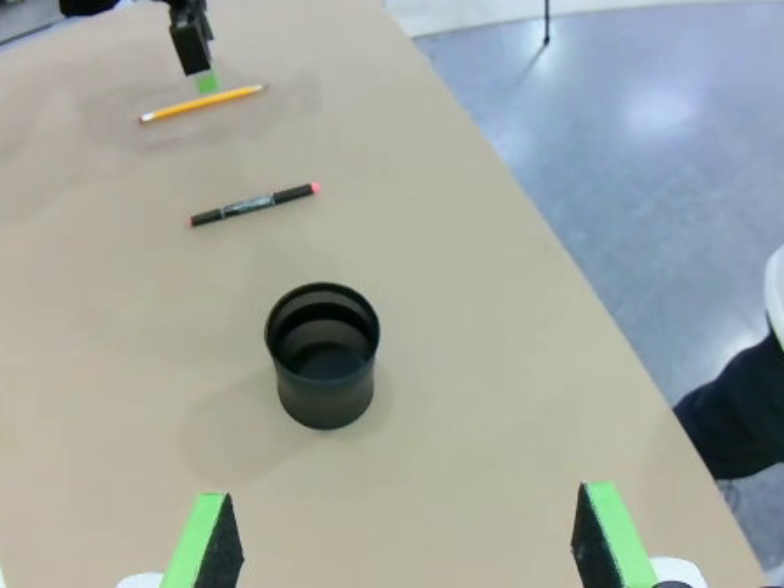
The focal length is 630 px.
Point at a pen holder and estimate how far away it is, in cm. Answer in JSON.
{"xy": [322, 326], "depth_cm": 50.9}
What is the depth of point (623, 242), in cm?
186.4
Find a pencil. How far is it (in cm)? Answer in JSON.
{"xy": [245, 90], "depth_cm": 70.4}
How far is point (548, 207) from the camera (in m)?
1.90
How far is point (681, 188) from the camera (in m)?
2.01
